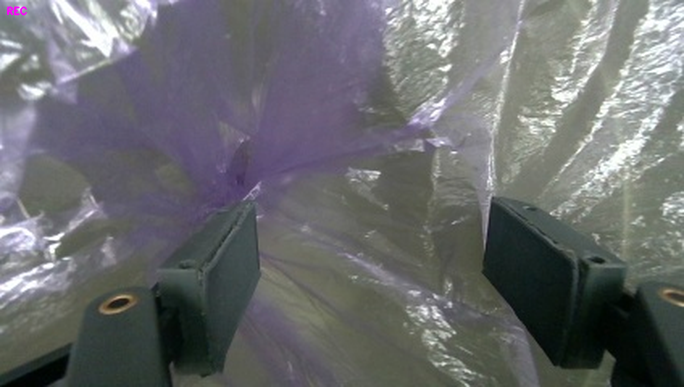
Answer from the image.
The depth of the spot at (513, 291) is 8.8 cm.
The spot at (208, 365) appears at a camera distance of 6.8 cm.
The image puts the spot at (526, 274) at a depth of 8.3 cm.
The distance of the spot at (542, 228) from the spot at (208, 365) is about 7.8 cm.
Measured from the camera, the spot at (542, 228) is 8.1 cm away.
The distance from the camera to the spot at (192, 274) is 6.4 cm.
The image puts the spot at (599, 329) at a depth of 6.9 cm.
